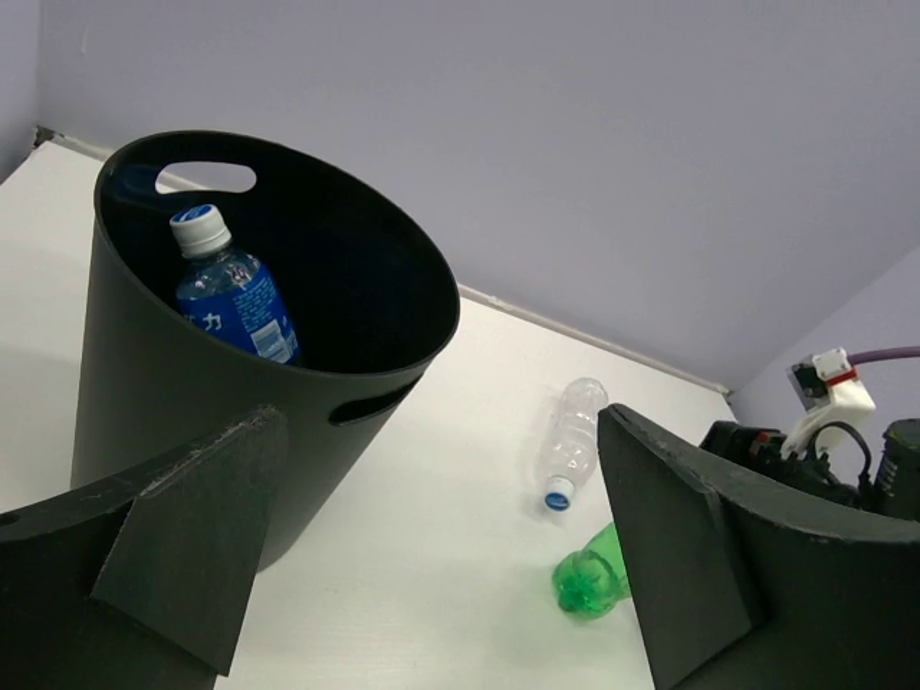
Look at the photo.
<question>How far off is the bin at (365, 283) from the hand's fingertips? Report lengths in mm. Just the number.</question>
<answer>269</answer>
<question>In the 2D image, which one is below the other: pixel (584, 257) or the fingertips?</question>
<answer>the fingertips</answer>
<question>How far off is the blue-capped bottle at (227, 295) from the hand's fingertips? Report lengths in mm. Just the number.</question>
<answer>259</answer>
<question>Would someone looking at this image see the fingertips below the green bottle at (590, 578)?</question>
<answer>no</answer>
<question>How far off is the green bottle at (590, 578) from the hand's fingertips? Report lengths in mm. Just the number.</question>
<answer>423</answer>
